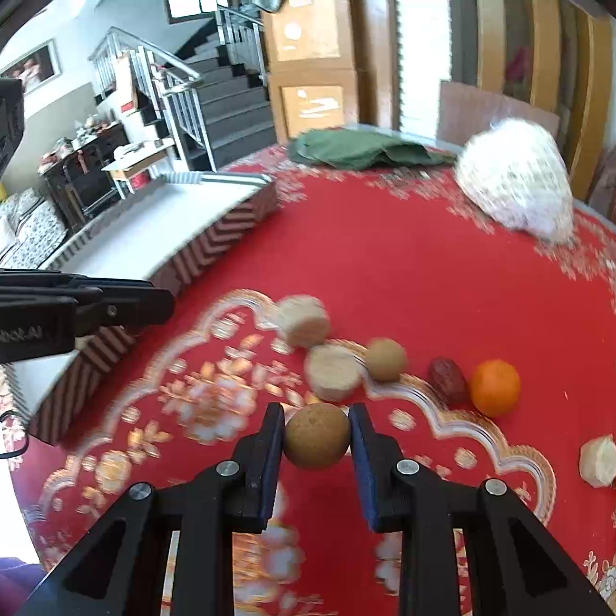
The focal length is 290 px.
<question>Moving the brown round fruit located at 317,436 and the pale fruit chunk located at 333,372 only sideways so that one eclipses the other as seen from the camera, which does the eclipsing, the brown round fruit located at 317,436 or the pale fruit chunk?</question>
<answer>the brown round fruit</answer>
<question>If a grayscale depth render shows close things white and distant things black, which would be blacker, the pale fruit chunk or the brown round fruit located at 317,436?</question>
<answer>the pale fruit chunk</answer>
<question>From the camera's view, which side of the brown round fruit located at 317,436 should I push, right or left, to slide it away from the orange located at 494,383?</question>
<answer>right</answer>
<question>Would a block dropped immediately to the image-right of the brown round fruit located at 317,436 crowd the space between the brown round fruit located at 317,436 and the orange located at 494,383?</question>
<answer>yes</answer>
